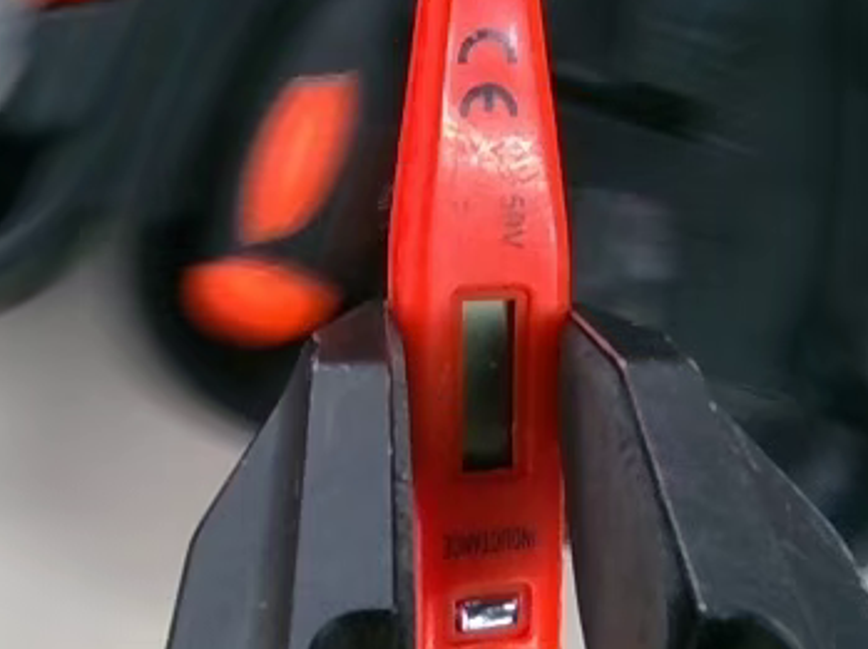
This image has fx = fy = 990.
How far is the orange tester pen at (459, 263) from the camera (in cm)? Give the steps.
Actual span ≈ 1.7 cm
Edges: (389, 263), (568, 263)
Apparent span = 568 - 389 = 179 px
Depth = focal length · actual span / apparent span = 990 · 1.7 / 179 = 9.4 cm
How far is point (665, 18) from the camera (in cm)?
17.7
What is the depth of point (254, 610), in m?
0.060
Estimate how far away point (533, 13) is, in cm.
9.7
